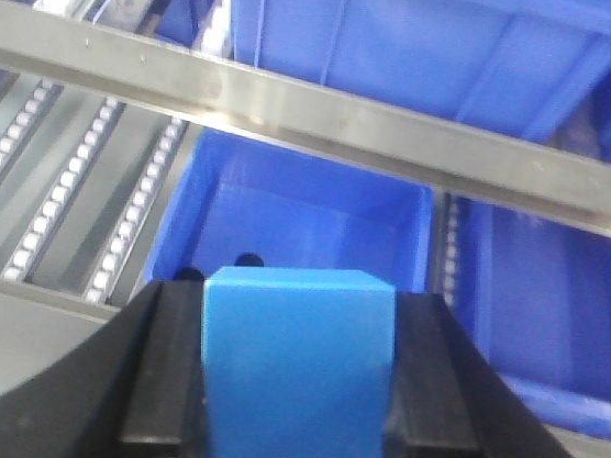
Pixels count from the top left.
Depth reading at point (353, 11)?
46.3 cm

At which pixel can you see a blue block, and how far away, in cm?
(297, 387), 10.0 cm

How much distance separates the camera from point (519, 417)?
8.1 cm

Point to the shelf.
(308, 111)

